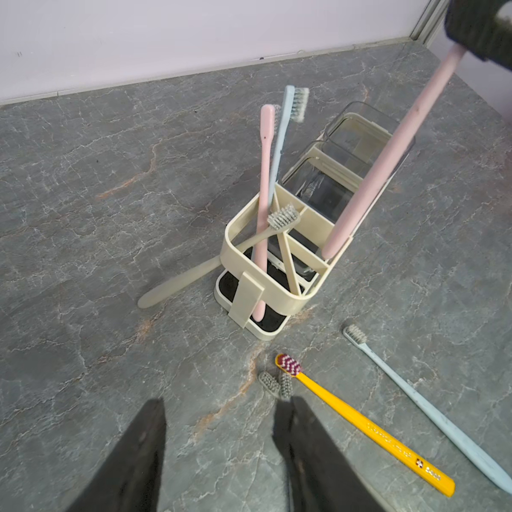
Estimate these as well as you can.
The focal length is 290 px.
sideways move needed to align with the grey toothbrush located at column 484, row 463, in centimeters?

Right by 24.0 cm.

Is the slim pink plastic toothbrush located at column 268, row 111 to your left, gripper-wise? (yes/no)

No.

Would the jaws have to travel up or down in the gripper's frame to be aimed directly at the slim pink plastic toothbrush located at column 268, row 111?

Up.

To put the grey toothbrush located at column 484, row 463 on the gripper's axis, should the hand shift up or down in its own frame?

Down.

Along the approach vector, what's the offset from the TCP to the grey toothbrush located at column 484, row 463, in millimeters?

Approx. 88 mm.

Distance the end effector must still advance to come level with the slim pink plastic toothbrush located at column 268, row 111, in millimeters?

Approx. 169 mm.

